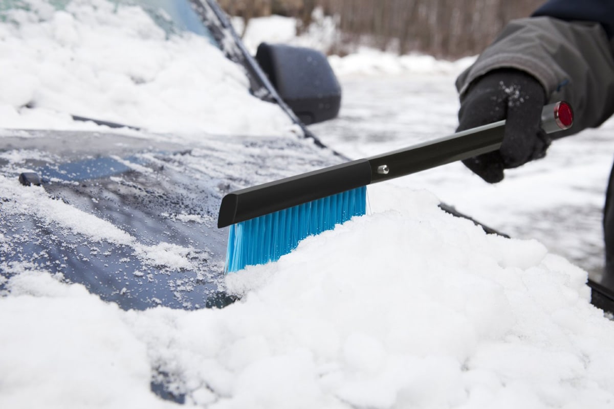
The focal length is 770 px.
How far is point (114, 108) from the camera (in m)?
1.44
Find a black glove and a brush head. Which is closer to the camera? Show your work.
Black glove: pixel (517, 115), depth ≈ 129.8 cm
Brush head: pixel (292, 192), depth ≈ 92.0 cm
Comparison: 92.0 < 129.8
Answer: brush head
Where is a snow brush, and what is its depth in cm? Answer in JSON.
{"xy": [343, 192], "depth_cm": 98.1}
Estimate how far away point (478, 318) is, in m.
0.83
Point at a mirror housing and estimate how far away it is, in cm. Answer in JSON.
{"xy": [302, 80], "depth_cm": 174.4}
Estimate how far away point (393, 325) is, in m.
0.81
